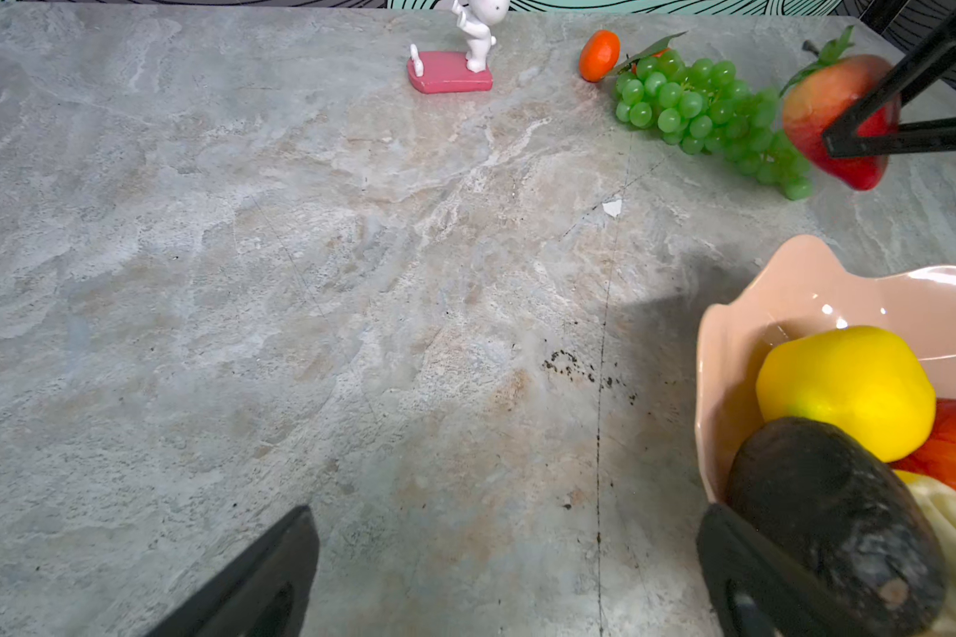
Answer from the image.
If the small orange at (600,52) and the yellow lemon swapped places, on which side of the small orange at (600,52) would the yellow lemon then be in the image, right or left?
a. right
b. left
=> b.
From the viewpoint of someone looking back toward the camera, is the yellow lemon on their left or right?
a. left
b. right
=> a.
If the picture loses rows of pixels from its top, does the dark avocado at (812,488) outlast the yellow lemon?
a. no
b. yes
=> b.
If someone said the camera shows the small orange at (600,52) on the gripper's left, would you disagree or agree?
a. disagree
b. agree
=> a.
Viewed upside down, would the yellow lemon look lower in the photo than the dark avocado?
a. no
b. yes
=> b.
